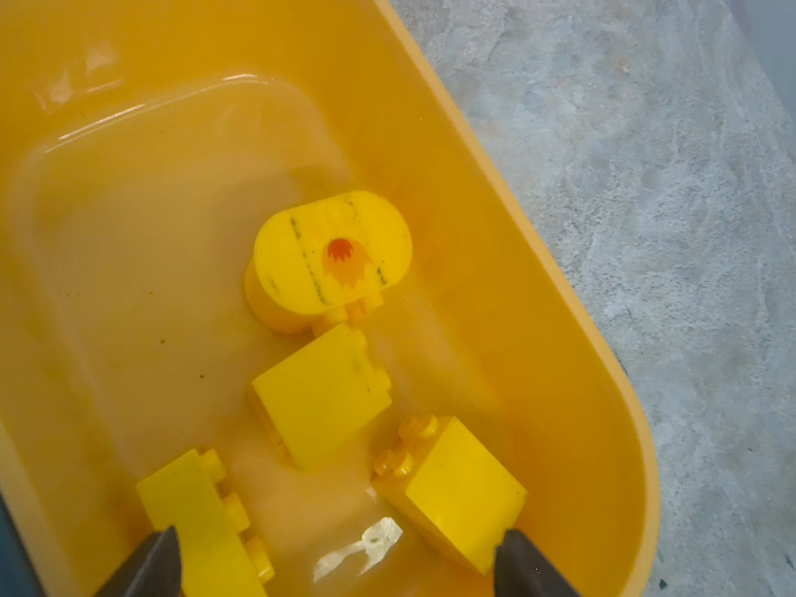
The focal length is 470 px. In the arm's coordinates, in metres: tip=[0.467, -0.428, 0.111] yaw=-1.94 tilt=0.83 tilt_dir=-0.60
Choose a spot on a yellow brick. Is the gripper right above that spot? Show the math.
Yellow brick: at (228, 568)
Spot straight below the gripper: (274, 515)
Offset right in the image ≈ -0.018 m
Offset up in the image ≈ -0.010 m
Image right, in the arm's axes = (cos(yaw), sin(yaw)) = (cos(-1.94), sin(-1.94)) = (-0.361, -0.933)
Image up, in the arm's axes = (-sin(yaw), cos(yaw)) = (0.933, -0.361)
Move = offset right · image right + offset up · image up = -0.018 · (-0.361, -0.933) + (-0.010) · (0.933, -0.361) = (-0.003, 0.020) m
New position = tip + move = (0.467, -0.428) + (-0.003, 0.020) = (0.464, -0.408) m
Distance to move = √((-0.003)² + 0.020²) = 0.02022 m
Lined up (within 0.02 m)? 0.02022 ≥ 0.02, so no
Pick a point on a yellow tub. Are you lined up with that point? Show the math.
Yellow tub: at (120, 95)
Spot straight below the gripper: (274, 515)
Offset right in the image ≈ -0.071 m
Offset up in the image ≈ 0.150 m
Image right, in the arm's axes = (cos(yaw), sin(yaw)) = (cos(-1.94), sin(-1.94)) = (-0.361, -0.933)
Image up, in the arm's axes = (-sin(yaw), cos(yaw)) = (0.933, -0.361)
Move = offset right · image right + offset up · image up = -0.071 · (-0.361, -0.933) + 0.150 · (0.933, -0.361) = (0.166, 0.012) m
New position = tip + move = (0.467, -0.428) + (0.166, 0.012) = (0.633, -0.416) m
Distance to move = √(0.166² + 0.012²) = 0.166 m
Lined up (within 0.02 m)? 0.166 ≥ 0.02, so no
